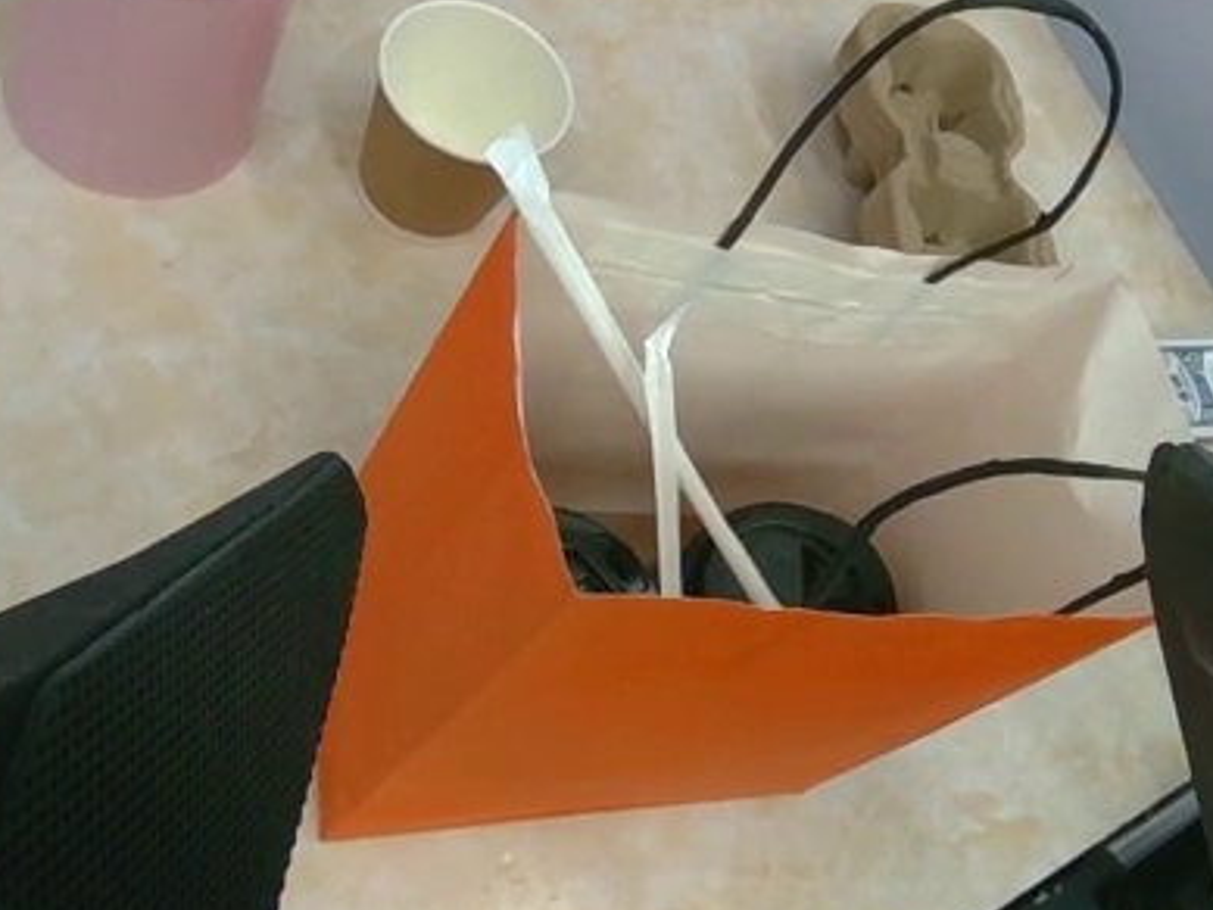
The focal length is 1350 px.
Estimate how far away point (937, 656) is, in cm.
37.8
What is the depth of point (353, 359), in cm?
60.1
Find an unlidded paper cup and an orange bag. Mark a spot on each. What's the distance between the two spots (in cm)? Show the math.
Unlidded paper cup: pixel (478, 82), depth: about 61.1 cm
Orange bag: pixel (541, 699), depth: about 36.3 cm
Difference across the image: about 21.7 cm
Depth difference = 61.1 - 36.3 = 24.8 cm
Total distance = sqrt(difference across the image^2 + depth difference^2) = sqrt(21.7^2 + 24.8^2) = 33.0 cm
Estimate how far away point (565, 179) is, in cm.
70.8
